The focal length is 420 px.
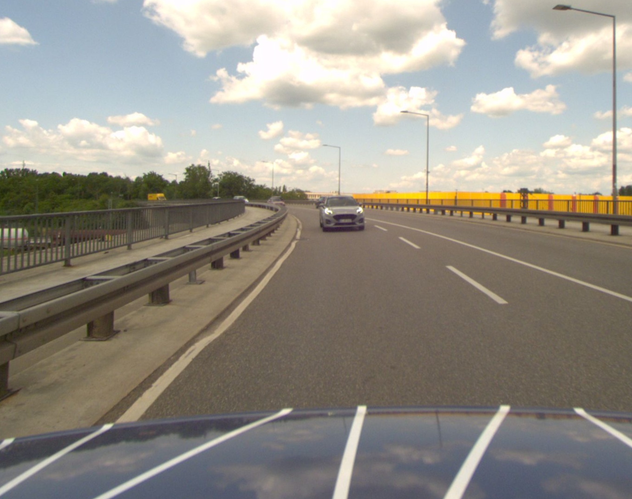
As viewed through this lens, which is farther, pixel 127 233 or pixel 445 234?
pixel 445 234

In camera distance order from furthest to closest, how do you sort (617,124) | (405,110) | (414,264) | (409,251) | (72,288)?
(405,110), (617,124), (409,251), (414,264), (72,288)

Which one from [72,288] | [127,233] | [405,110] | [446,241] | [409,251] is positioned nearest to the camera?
[72,288]

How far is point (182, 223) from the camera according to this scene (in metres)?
14.4

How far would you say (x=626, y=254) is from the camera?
9708mm

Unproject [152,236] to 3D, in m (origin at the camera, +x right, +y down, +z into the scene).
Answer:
(-4.35, -0.42, 12.13)

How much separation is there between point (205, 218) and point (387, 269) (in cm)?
992

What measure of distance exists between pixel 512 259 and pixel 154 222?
31.1ft

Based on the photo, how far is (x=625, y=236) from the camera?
40.9 feet

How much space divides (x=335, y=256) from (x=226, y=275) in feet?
11.6

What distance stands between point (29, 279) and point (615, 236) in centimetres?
1428

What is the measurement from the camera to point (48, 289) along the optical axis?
7363mm

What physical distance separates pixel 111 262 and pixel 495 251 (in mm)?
9216

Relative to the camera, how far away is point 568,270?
26.8 feet

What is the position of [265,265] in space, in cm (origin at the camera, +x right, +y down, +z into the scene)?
(-111, 34, 1011)

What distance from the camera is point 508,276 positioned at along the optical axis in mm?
7909

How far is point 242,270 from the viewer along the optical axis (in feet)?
30.6

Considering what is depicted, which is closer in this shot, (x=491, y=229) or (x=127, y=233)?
(x=127, y=233)

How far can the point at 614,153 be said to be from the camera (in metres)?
15.1

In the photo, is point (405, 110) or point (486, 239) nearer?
point (486, 239)

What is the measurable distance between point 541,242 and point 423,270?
608cm

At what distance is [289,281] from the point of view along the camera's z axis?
8566 mm

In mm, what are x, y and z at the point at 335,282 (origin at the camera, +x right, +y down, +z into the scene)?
(425, 610, 8213)
